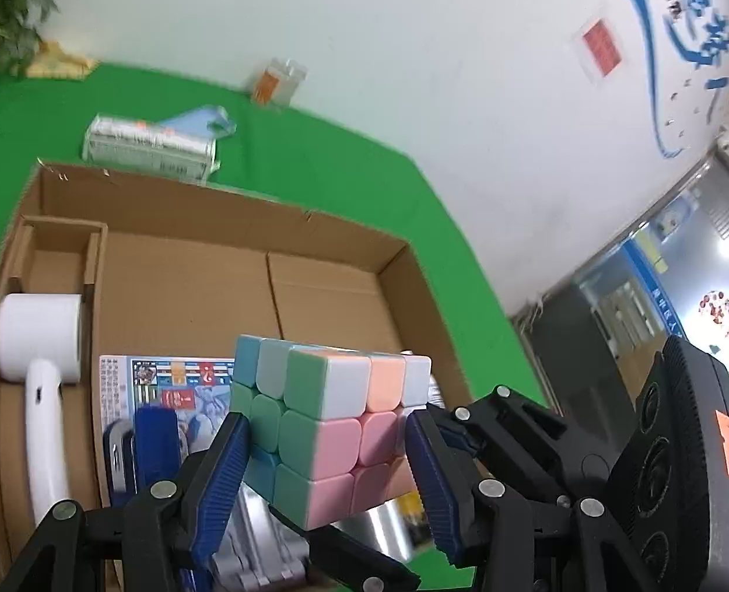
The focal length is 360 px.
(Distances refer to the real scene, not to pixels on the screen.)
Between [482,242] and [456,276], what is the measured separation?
0.953 metres

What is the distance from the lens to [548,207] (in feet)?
4.993

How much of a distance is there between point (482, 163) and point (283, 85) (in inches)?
30.11

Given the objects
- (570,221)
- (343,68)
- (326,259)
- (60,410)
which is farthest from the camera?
(570,221)

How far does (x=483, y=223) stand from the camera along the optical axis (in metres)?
1.469

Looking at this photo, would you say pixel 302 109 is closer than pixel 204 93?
No

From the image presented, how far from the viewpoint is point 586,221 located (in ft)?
5.777

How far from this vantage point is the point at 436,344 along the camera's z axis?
0.430 meters

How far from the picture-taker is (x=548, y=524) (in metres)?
0.062

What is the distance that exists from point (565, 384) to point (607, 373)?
14.48 inches

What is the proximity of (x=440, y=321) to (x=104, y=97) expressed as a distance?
25.88 inches

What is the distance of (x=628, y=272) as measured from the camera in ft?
6.828

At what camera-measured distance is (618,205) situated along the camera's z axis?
5.649 feet

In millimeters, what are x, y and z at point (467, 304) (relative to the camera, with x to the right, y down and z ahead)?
(206, 14, 701)

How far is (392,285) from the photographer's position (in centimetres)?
50.1

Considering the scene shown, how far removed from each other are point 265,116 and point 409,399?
73.8cm

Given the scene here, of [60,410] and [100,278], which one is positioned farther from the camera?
[100,278]

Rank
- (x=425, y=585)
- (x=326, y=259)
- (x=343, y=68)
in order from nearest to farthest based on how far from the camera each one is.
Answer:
(x=425, y=585) < (x=326, y=259) < (x=343, y=68)

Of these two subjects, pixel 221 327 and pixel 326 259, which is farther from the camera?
pixel 326 259

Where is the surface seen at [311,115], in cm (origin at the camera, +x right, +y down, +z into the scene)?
(-12.2, -45.5, 81.4)

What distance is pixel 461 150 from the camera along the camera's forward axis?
1.075 metres

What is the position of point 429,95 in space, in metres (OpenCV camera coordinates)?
(0.188, -0.549, 0.865)

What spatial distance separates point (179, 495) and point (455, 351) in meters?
0.377
